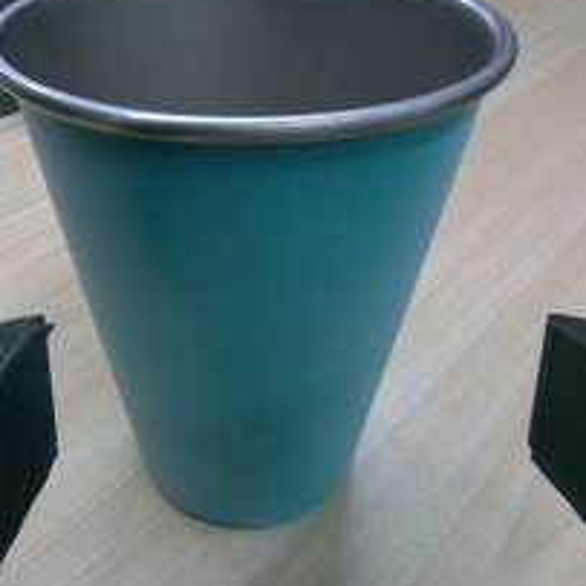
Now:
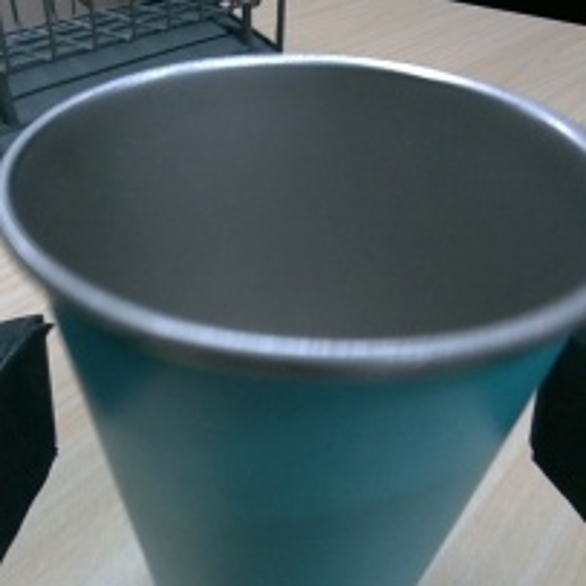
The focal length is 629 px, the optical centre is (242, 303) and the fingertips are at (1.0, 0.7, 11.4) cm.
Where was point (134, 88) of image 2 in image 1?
out of view
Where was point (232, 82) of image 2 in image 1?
out of view
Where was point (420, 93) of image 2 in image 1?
out of view
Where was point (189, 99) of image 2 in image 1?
out of view
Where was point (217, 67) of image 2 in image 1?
out of view
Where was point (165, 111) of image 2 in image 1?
[137, 3]
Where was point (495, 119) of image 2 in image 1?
[407, 0]
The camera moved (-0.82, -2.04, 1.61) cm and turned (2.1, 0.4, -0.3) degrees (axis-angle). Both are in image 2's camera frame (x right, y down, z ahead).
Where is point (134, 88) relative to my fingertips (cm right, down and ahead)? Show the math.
Same point in image 1: out of view, so can't triangulate
Depth by eye ≈ 9.8 cm
Right of the camera = (x - centre x) · depth / focal length = (134 - 242) · 9.8 / 629 = -1.7 cm
Down from the camera = (y - centre y) · depth / focal length = (88 - 303) · 9.8 / 629 = -3.3 cm
From the fingertips = (right, down, depth) - fingertips = (-1.7, -3.3, 9.8) - (1.0, 0.7, 11.4) = (-2.7, -4.0, -1.6) cm
Between the fingers? no
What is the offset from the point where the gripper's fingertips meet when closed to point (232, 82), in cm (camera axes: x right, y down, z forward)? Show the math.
Same point in image 1: out of view, so can't triangulate
Depth by eye ≈ 10.7 cm
Right of the camera = (x - centre x) · depth / focal length = (232 - 242) · 10.7 / 629 = -0.2 cm
Down from the camera = (y - centre y) · depth / focal length = (82 - 303) · 10.7 / 629 = -3.8 cm
From the fingertips = (right, down, depth) - fingertips = (-0.2, -3.8, 10.7) - (1.0, 0.7, 11.4) = (-1.2, -4.5, -0.7) cm
Between the fingers? no
